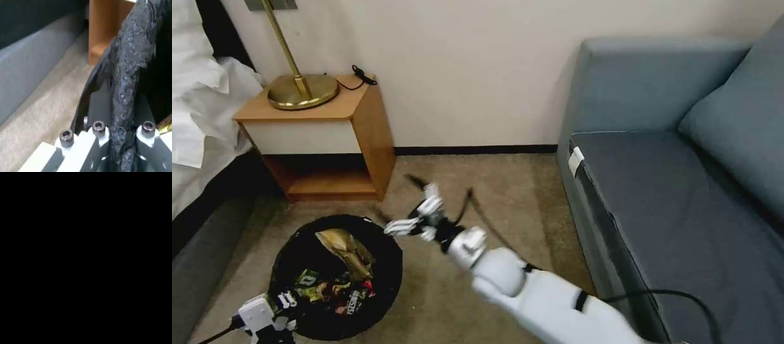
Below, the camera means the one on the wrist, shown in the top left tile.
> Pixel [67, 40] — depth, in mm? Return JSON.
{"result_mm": 898}
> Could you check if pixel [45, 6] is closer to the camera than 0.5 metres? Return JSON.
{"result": false}
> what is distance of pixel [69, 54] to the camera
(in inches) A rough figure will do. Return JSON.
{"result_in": 35}
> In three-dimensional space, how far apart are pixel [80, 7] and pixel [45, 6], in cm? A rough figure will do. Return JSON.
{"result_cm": 27}
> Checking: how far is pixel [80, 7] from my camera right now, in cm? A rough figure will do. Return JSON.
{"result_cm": 85}
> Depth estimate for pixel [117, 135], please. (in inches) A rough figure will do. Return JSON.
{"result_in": 4}
